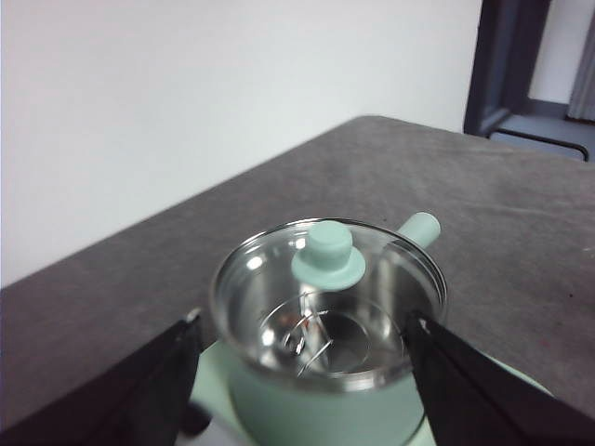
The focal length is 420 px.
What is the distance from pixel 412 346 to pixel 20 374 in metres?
0.442

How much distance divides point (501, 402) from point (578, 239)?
58.5 centimetres

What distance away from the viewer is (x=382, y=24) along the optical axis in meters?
0.924

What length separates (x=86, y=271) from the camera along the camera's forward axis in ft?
1.766

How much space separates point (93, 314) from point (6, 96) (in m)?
0.256

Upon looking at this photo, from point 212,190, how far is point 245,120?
13.3 centimetres

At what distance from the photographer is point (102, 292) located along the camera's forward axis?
505 millimetres

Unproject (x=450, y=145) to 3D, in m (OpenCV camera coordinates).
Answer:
(0.283, -0.152, 0.821)

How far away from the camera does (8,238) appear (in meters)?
0.509

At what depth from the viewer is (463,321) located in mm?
449

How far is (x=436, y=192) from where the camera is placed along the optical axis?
26.49 inches

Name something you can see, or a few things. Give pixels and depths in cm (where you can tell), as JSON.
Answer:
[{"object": "knob", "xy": [330, 257], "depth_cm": 26.2}, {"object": "glass lid", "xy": [325, 297]}]

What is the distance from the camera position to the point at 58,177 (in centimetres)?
52.7

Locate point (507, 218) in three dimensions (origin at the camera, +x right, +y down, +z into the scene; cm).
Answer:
(28.9, -0.7, 60.6)

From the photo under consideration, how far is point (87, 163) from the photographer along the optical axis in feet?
1.800

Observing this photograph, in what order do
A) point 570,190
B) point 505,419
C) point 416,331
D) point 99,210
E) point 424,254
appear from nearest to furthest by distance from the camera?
1. point 505,419
2. point 416,331
3. point 424,254
4. point 99,210
5. point 570,190

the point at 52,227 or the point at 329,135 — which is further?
the point at 329,135

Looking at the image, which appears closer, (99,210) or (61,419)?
(61,419)
